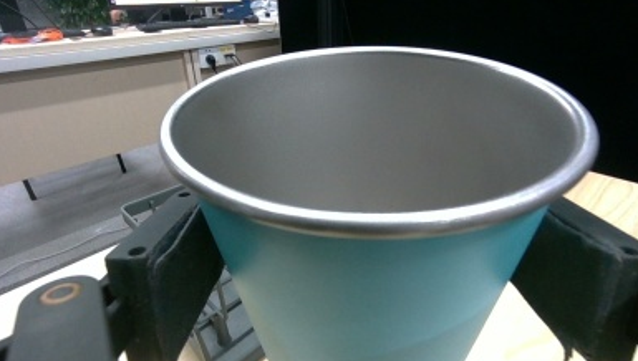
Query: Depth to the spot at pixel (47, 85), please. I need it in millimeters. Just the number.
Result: 1202
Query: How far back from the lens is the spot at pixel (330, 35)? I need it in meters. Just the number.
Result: 1.395
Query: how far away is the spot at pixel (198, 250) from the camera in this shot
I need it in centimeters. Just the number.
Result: 8.3
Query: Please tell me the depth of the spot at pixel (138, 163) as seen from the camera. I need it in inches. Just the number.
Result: 83.9
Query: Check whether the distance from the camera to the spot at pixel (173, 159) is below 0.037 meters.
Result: No
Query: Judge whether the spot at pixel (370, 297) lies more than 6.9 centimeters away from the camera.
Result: No
